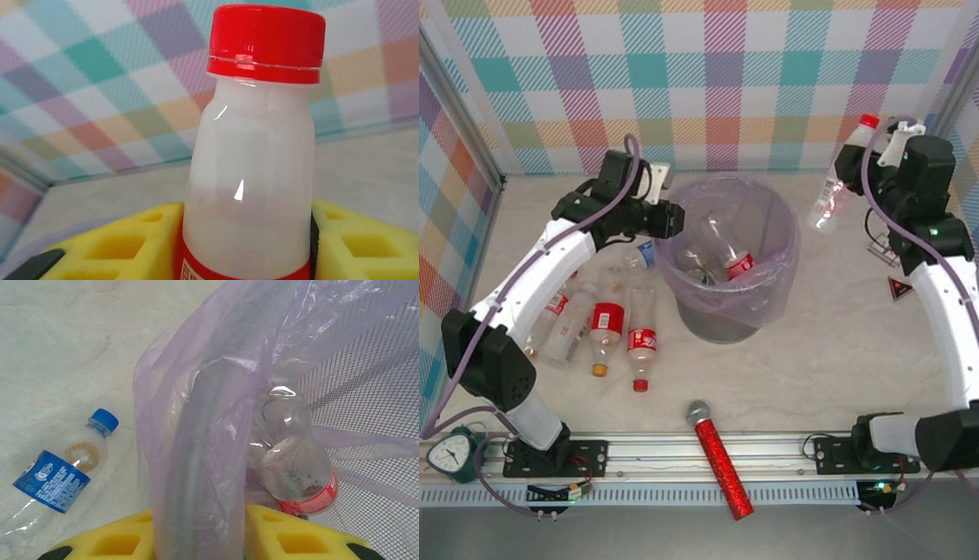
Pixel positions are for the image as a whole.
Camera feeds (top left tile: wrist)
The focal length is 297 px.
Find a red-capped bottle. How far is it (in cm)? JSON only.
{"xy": [256, 148], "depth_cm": 6.8}
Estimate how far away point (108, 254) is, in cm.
7.1
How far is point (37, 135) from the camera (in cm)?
73.3
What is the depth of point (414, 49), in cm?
46.2
